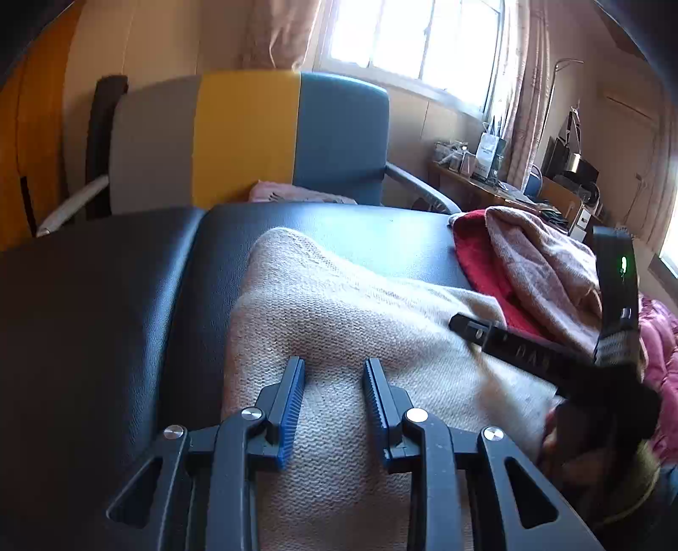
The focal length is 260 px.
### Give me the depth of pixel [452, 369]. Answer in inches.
The camera is 6 inches from pixel [452, 369].

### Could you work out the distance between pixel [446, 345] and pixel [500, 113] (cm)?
They're about 178 centimetres apart.

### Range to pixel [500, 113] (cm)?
Its depth is about 109 centimetres.

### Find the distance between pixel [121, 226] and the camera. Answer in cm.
35 centimetres from the camera.

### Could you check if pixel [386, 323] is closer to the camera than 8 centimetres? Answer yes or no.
no

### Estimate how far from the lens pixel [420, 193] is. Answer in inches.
Approximately 33 inches.

